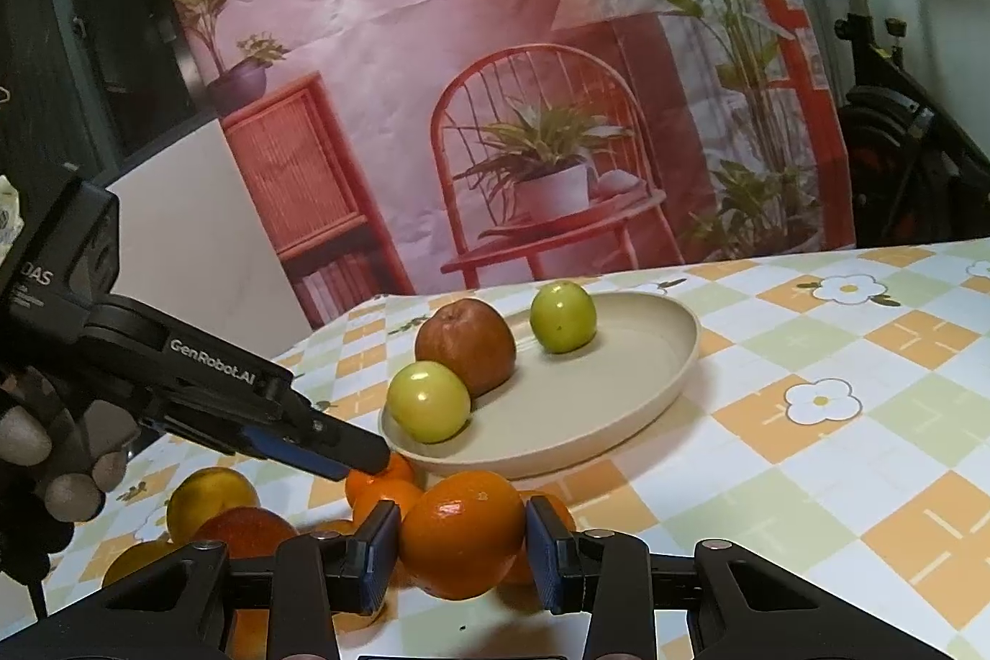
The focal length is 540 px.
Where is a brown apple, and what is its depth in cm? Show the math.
Position in the image: (465, 334)
Edge pixels: (430, 317), (512, 372)
Span in the image = sqrt((512 - 430)^2 + (372 - 317)^2) = 99 px
Physical span ≈ 6.3 cm
Depth = focal length * physical span / span in the image = 540 * 6.3 / 99 = 34.4 cm
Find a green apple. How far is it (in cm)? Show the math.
Position in the image: (429, 399)
Edge pixels: (399, 371), (458, 431)
Span in the image = sqrt((458 - 399)^2 + (431 - 371)^2) = 84 px
Physical span ≈ 4.9 cm
Depth = focal length * physical span / span in the image = 540 * 4.9 / 84 = 31.5 cm
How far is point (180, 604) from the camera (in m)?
0.067
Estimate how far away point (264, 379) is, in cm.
19.3
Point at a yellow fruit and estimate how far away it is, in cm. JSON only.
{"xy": [213, 490], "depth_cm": 26.3}
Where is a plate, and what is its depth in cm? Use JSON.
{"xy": [565, 409], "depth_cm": 29.8}
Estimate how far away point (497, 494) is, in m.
0.136
